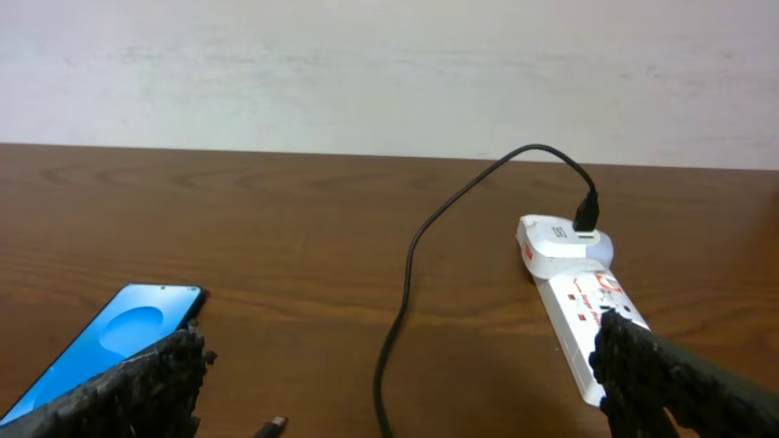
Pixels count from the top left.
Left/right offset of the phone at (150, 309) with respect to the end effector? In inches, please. Left 7.6 in.
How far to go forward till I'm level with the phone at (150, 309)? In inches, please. 7.3 in.
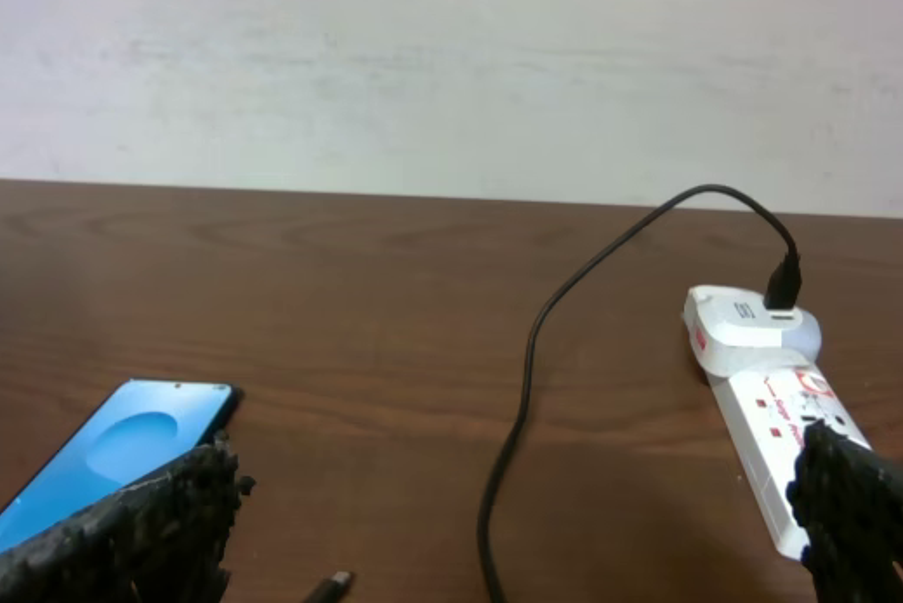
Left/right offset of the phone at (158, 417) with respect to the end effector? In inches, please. Left 7.7 in.
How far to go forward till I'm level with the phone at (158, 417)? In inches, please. 7.3 in.
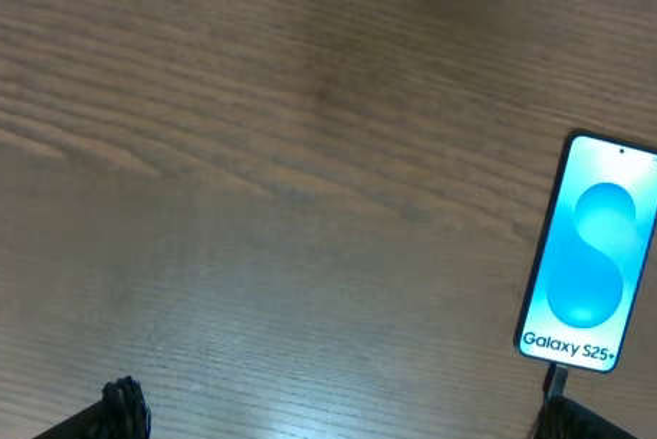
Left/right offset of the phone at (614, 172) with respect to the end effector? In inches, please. Right 7.3 in.
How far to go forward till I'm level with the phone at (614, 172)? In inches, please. 9.4 in.
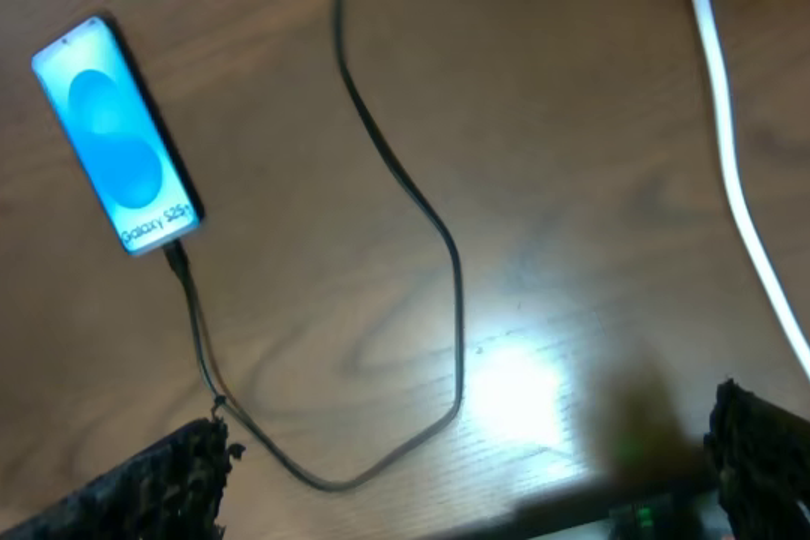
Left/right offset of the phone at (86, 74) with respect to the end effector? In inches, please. Left 10.2 in.
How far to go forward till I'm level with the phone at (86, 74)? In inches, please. 11.6 in.
